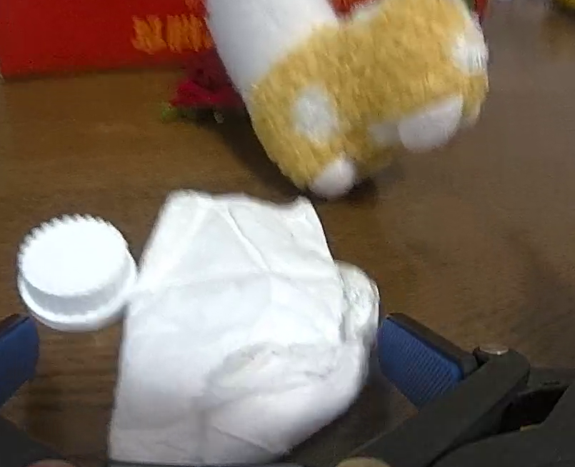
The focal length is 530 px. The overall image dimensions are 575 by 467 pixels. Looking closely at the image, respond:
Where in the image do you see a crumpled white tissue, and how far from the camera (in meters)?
(241,339), 0.142 meters

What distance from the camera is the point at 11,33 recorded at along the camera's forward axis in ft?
0.872

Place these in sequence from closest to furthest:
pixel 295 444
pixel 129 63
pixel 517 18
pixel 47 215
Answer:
pixel 295 444 < pixel 47 215 < pixel 129 63 < pixel 517 18

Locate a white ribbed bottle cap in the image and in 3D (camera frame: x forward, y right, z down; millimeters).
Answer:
(76, 275), at (159, -66, 14)

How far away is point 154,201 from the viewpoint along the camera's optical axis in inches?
8.49

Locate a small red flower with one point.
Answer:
(205, 89)

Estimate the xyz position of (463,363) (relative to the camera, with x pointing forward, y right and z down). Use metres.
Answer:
(0.106, 0.037, 0.027)

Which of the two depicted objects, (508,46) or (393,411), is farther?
(508,46)

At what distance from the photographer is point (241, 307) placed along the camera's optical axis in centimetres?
15.1

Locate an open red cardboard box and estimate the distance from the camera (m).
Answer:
(98,18), 0.274 m

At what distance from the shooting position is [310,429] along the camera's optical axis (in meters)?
0.132

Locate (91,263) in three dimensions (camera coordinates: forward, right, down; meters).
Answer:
(0.163, -0.062, 0.010)

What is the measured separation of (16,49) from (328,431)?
27.1 cm

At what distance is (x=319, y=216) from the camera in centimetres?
21.9

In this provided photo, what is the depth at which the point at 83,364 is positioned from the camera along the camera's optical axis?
153 mm

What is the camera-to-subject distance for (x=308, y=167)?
0.670 feet

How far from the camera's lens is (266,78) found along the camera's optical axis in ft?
0.673

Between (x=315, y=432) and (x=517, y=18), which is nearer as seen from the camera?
(x=315, y=432)

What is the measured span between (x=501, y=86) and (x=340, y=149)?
20.6 centimetres

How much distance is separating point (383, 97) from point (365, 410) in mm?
100

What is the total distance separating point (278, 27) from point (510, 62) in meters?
0.261
